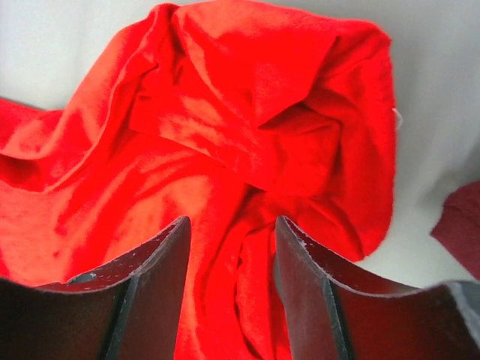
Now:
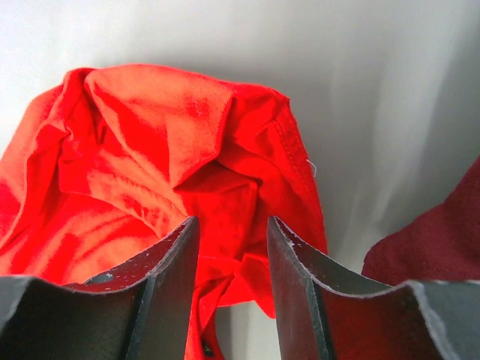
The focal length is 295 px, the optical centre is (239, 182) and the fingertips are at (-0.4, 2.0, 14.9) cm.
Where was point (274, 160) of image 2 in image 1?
[360, 103]
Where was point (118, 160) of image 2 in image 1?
[192, 101]
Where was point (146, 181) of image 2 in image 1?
[221, 122]
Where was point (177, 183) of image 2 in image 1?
[258, 123]
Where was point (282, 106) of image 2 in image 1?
[382, 45]
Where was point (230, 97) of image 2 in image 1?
[332, 36]
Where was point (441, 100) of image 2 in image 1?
out of view
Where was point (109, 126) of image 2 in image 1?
[192, 63]
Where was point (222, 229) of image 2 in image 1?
[302, 168]
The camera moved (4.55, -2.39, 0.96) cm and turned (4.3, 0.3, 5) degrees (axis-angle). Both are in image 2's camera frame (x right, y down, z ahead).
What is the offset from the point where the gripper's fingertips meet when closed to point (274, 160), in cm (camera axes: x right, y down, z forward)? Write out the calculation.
In image 1: (360, 103)
Lens distortion: small
Corrected for the turn = (360, 103) rotated by (-4.3, -0.3, -5) degrees = (350, 117)
Disparity in x = 350 − 274 = 76 px
Pixels from centre = 350 − 239 = 111 px
Depth = (focal length × move right − pixels from centre × move ahead) / disparity = (295 × 4.55 − 111 × 0.96) / 76 = (1342.25 − 106.56) / 76 = 1235.69 / 76 = 16.3 cm
Right of the camera = (x − centre x) × depth / focal length = (274 − 239) × 16.3 / 295 = 1.9 cm
Down from the camera = (y − centre y) × depth / focal length = (160 − 182) × 16.3 / 295 = -1.2 cm
Offset = (right, down, depth) − fingertips = (1.9, -1.2, 16.3) − (-0.4, 2.0, 14.9) = (2.3, -3.2, 1.4) cm
Would the fingertips close on that exact spot? no
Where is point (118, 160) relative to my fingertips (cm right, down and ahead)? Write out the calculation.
In image 1: (192, 101)
Lens distortion: small
Corrected for the turn = (192, 101) rotated by (-4.3, -0.3, -5) degrees = (185, 129)
Disparity in x = 185 − 118 = 67 px
Pixels from centre = 185 − 239 = -54 px
Depth = (focal length × move right − pixels from centre × move ahead) / disparity = (295 × 4.55 − (-54) × 0.96) / 67 = (1342.25 − (-51.84)) / 67 = 1394.09 / 67 = 20.8 cm
Right of the camera = (x − centre x) × depth / focal length = (118 − 239) × 20.8 / 295 = -8.5 cm
Down from the camera = (y − centre y) × depth / focal length = (160 − 182) × 20.8 / 295 = -1.6 cm
Offset = (right, down, depth) − fingertips = (-8.5, -1.6, 20.8) − (-0.4, 2.0, 14.9) = (-8.1, -3.6, 5.9) cm
Would the fingertips close on that exact spot? no
